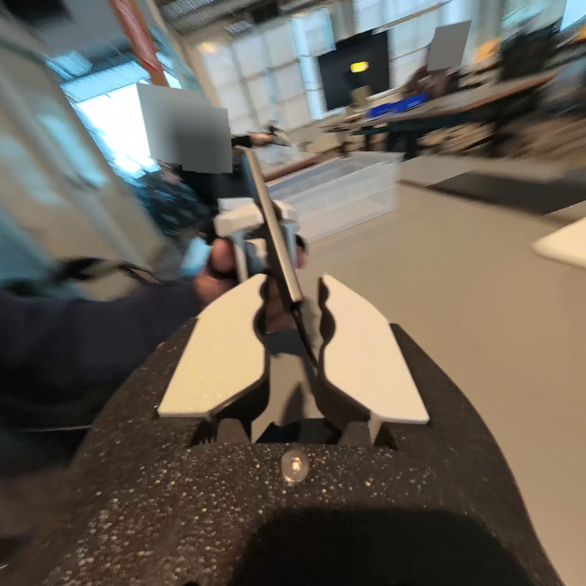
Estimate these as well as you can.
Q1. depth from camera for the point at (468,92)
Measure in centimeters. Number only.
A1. 231.4

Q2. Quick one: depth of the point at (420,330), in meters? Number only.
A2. 0.252

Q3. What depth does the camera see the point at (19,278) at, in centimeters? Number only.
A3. 188.6

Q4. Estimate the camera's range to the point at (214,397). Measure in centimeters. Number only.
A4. 6.6

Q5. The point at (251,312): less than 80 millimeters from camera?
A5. No.

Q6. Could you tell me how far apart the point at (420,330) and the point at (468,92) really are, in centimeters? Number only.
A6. 320.5

